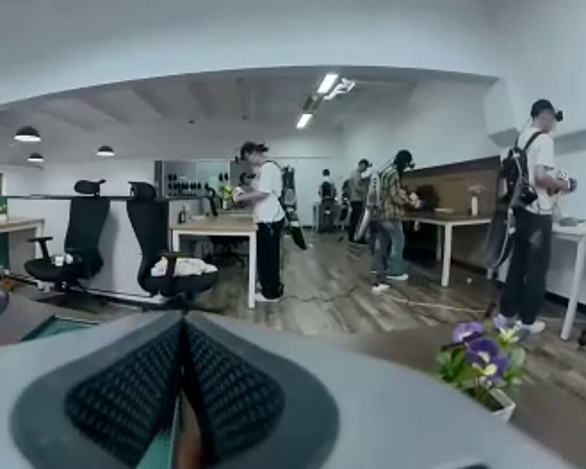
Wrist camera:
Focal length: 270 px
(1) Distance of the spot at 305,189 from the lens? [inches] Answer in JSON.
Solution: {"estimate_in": 243.4}
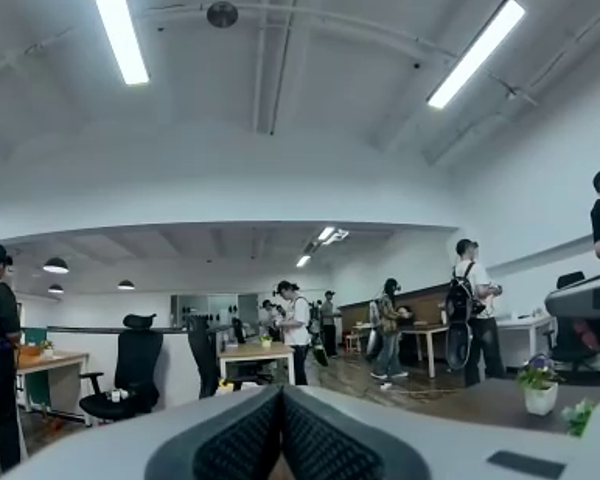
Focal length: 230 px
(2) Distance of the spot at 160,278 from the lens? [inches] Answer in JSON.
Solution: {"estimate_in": 200.2}
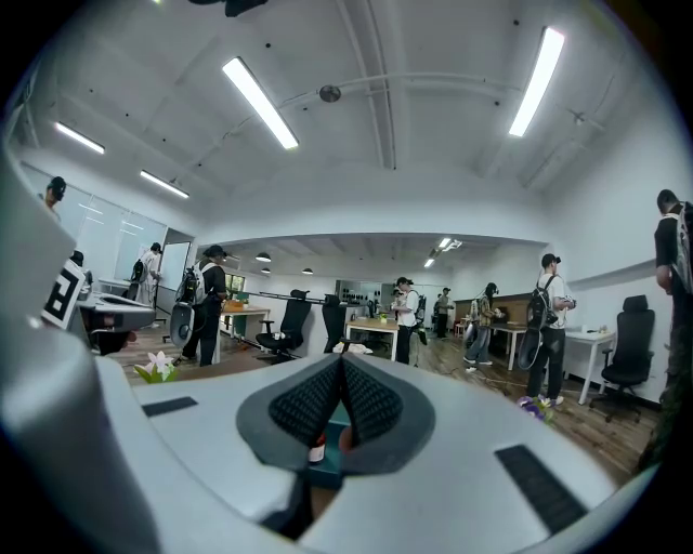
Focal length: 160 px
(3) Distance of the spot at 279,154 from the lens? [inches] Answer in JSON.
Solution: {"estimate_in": 102.5}
